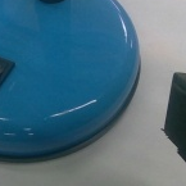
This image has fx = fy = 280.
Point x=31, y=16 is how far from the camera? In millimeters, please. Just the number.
170
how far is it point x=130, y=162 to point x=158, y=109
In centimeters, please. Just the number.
3.8
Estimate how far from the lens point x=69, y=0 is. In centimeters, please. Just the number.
18.1
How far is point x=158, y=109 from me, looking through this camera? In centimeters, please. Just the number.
17.2
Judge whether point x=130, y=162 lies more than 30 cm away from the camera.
no
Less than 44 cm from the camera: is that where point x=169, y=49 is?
yes
